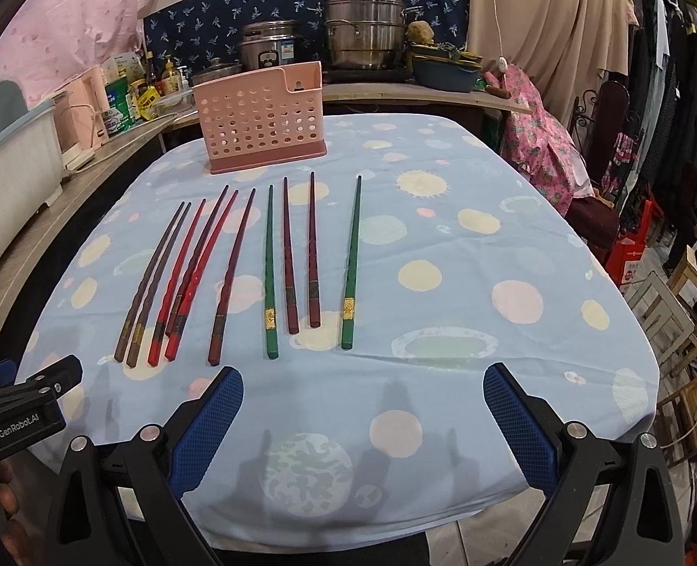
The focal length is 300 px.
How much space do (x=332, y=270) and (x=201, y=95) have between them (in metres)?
0.33

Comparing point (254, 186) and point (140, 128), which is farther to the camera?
point (140, 128)

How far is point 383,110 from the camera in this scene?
2.387ft

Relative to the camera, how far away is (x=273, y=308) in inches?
8.43

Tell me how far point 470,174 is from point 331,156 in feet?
0.65

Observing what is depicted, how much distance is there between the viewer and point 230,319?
216 millimetres

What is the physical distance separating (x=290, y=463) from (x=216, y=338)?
0.339ft

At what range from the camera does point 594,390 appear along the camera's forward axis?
0.15 meters

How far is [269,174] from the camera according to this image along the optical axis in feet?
1.26

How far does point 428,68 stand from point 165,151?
2.669 feet

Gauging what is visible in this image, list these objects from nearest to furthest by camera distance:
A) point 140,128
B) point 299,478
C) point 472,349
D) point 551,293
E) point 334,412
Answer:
1. point 299,478
2. point 334,412
3. point 472,349
4. point 551,293
5. point 140,128

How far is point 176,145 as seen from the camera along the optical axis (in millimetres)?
737

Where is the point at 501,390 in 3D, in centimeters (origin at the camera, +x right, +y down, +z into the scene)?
(5.4, 3.8, 9.1)

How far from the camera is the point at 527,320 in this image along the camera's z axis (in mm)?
197

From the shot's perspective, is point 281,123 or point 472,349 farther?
point 281,123

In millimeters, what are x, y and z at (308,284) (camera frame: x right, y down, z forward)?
(-32, 1, 237)

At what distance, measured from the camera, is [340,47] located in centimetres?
74.0

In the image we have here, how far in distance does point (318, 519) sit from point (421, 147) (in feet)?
1.58

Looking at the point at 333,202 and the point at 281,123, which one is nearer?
the point at 333,202

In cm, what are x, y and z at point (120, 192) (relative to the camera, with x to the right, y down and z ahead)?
(-48.6, -19.1, 47.2)

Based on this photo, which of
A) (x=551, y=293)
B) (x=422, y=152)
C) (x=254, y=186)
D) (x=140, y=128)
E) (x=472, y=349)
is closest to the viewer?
(x=472, y=349)

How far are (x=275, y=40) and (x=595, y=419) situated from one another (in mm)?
1171

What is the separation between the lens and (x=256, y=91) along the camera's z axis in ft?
1.08
